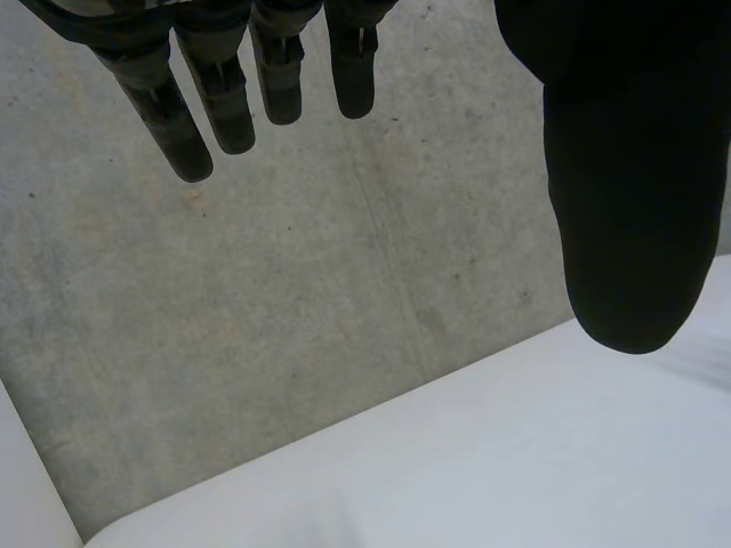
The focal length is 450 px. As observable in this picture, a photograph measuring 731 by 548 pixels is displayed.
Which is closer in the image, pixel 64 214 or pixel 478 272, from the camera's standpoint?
pixel 64 214

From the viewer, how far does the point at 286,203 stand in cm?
67.6

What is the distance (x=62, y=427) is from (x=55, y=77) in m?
0.480

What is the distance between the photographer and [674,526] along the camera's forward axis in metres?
0.375

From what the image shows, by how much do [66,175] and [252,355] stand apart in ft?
1.172

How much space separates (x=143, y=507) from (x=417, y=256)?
565 millimetres

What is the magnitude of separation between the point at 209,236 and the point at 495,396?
1.562 feet

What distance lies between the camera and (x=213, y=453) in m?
0.680

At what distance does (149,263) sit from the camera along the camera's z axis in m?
0.636

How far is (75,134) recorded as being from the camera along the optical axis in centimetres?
60.1

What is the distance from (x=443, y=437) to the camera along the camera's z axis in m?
0.603

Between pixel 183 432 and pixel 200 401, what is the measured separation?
5.2 centimetres

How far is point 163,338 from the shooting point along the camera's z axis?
650 millimetres

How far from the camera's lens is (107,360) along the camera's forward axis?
2.080 ft

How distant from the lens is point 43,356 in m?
0.614

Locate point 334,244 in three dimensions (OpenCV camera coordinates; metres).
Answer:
(-0.051, -0.051, 0.700)

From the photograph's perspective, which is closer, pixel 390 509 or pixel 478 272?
pixel 390 509

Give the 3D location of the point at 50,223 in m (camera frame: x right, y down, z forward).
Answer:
(-0.428, -0.074, 0.602)

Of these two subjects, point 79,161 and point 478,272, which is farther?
point 478,272

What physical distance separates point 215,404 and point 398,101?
1.797 feet

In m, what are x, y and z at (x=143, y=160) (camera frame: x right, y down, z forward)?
(-0.312, -0.164, 0.623)
